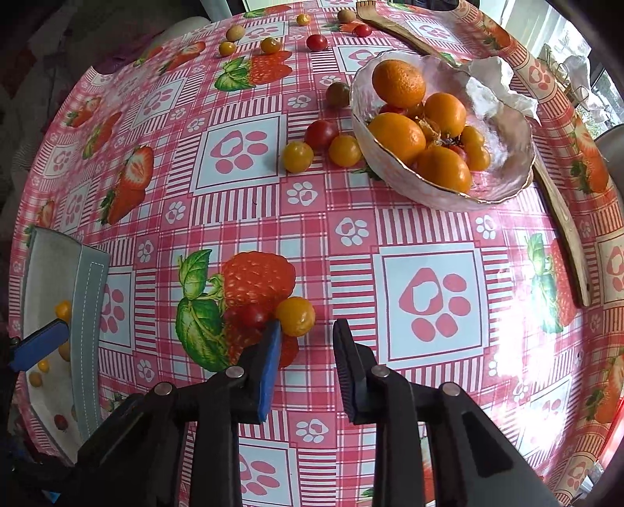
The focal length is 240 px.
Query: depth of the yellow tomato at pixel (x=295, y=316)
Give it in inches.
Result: ~4.9 inches
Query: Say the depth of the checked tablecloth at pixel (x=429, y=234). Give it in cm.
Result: ~13.7 centimetres
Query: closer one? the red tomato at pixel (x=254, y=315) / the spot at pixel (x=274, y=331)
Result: The spot at pixel (x=274, y=331)
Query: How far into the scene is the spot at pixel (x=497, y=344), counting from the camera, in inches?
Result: ~4.6 inches
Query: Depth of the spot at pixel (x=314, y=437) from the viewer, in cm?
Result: ~12.3 centimetres
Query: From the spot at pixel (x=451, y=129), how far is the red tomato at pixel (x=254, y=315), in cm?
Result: ~18.1 centimetres
